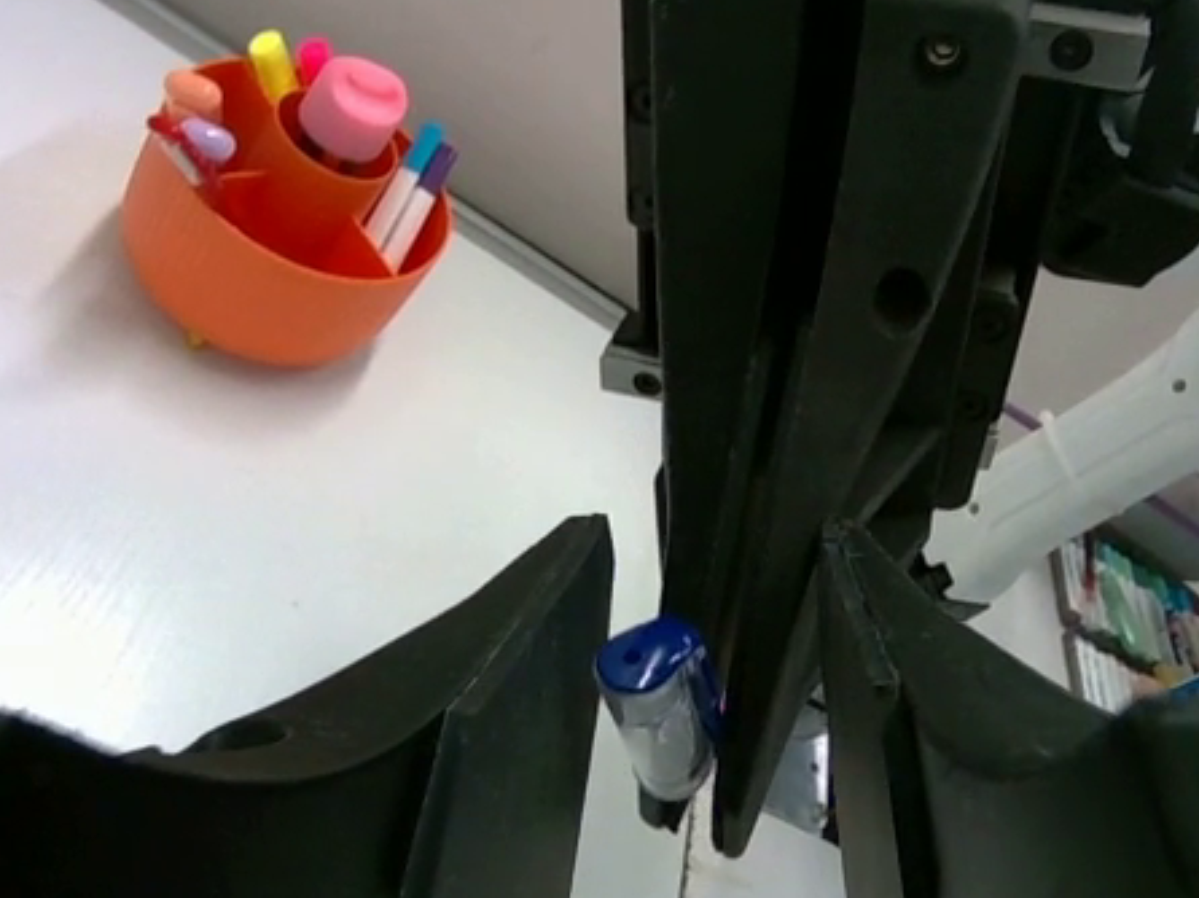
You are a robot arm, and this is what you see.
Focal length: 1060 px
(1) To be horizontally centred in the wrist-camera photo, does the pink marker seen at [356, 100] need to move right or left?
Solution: right
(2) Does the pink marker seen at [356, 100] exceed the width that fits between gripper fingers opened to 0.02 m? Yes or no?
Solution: yes
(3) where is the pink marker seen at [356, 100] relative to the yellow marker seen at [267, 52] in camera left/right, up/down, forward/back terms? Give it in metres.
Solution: 0.058 m to the right / 0.035 m down / 0.034 m back
